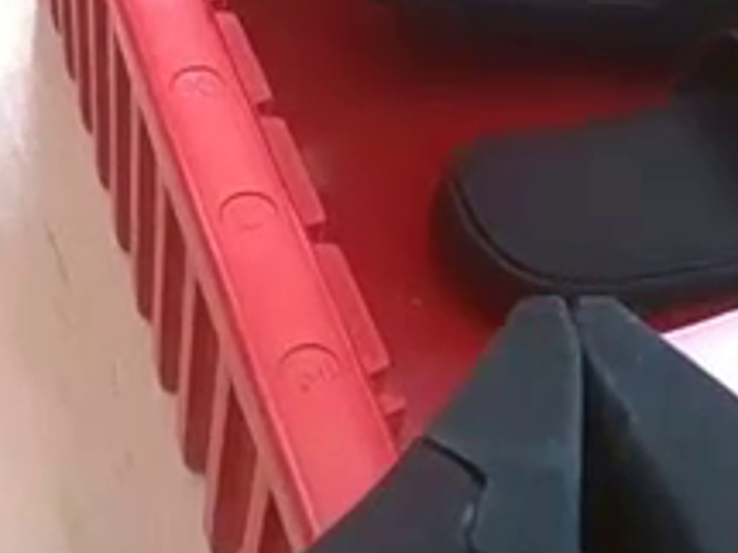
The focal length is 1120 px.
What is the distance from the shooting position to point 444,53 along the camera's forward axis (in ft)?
1.75

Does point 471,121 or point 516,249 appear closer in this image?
point 516,249

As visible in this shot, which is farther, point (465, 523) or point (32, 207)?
point (32, 207)

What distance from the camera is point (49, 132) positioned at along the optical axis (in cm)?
46.8

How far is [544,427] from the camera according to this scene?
0.08 metres

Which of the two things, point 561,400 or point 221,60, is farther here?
point 221,60

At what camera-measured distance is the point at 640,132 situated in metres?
0.47

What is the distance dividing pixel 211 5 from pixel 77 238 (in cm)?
23.2

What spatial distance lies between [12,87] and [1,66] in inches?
0.51

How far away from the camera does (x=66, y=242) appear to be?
1.428 feet

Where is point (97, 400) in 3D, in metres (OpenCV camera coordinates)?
(-0.091, 0.041, 0.396)

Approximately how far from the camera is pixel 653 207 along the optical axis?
0.44 meters

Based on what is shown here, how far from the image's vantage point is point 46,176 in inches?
17.85

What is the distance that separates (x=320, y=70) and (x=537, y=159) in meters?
0.12

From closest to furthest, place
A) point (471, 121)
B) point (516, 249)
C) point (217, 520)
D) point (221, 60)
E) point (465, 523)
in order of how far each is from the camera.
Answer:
point (465, 523), point (221, 60), point (217, 520), point (516, 249), point (471, 121)

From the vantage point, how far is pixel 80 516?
370 millimetres

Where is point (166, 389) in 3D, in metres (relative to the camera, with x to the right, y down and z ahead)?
(-0.069, 0.038, 0.400)

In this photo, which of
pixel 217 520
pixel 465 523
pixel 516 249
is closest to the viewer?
pixel 465 523

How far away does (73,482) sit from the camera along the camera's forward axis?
0.38 m

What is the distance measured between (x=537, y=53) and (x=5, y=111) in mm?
248

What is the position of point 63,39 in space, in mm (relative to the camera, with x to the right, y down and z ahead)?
(-128, -101, 478)

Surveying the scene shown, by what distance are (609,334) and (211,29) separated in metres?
0.14

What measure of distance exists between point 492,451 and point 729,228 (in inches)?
15.52
